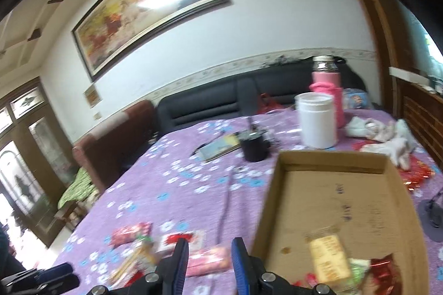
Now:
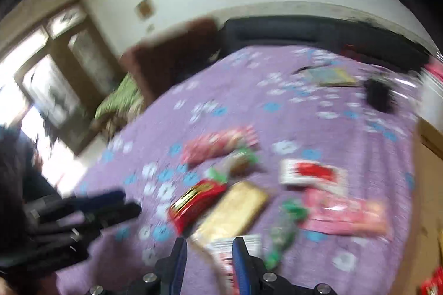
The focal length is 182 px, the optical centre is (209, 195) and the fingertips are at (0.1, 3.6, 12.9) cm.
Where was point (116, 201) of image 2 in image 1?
[64, 273]
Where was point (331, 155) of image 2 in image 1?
[196, 222]
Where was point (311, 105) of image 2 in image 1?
[192, 184]
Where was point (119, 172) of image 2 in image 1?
[76, 258]
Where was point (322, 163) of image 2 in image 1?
[186, 231]
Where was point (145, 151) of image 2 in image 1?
[91, 242]
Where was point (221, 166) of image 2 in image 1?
[130, 249]
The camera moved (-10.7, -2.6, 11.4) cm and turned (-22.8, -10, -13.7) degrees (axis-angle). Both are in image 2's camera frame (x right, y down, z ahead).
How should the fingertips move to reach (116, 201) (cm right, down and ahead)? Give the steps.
Match in image 1: (64, 273)
Lens distortion: too large to triangulate
Depth ≈ 18.0 cm
Right of the camera ≈ -10.2 cm
Down from the camera ≈ 0.7 cm
Offset = (right, down, depth) − fingertips = (-10.2, 0.7, 18.0) − (0.1, 3.6, 12.9) = (-10.3, -2.9, 5.1) cm
Between the fingers? no
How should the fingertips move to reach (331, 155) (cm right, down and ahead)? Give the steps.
Match in image 1: (196, 222)
Lens distortion: too large to triangulate
Depth ≈ 17.1 cm
Right of the camera ≈ 13.9 cm
Down from the camera ≈ -4.6 cm
Offset = (right, down, depth) − fingertips = (13.9, -4.6, 17.1) − (0.1, 3.6, 12.9) = (13.8, -8.2, 4.2) cm
Between the fingers? no
